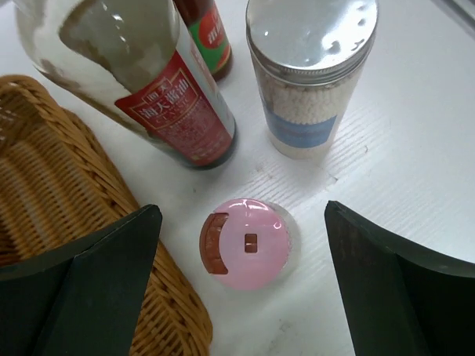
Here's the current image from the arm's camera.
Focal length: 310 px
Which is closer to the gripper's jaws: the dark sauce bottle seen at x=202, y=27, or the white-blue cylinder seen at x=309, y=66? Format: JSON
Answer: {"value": "white-blue cylinder"}
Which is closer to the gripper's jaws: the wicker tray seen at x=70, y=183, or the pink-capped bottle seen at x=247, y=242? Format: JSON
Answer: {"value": "pink-capped bottle"}
